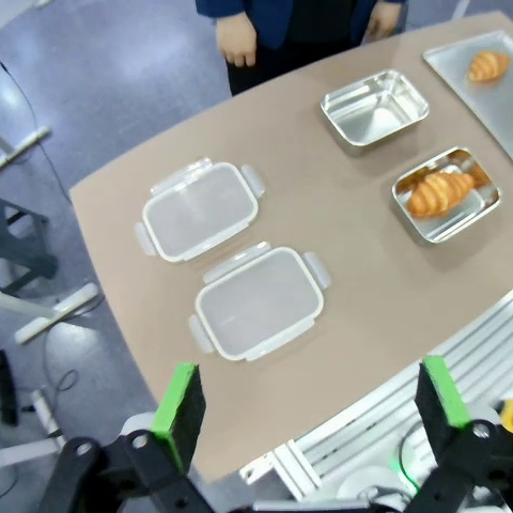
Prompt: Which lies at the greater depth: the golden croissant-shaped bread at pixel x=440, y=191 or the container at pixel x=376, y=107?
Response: The container.

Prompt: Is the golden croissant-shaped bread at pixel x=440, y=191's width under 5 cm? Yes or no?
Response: No.

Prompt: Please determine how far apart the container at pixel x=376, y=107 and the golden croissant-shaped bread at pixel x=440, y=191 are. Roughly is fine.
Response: 9 in.

